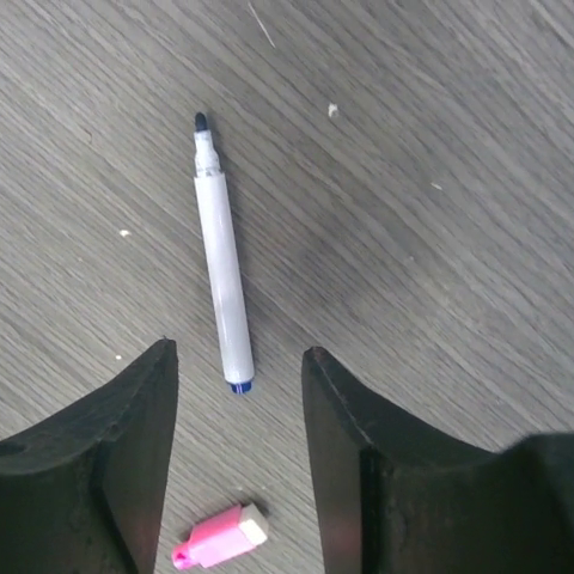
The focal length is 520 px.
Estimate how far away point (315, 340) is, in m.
0.17
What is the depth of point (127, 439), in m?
0.08
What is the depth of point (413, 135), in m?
0.14
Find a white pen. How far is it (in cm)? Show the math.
Location: (211, 182)
Opposite edges: (199, 113), (242, 393)
Size in the image = sqrt((242 - 199)^2 + (393 - 113)^2) = 283 px
Physical size: about 8.7 cm
Depth = focal length * physical size / size in the image = 520 * 8.7 / 283 = 16.0 cm
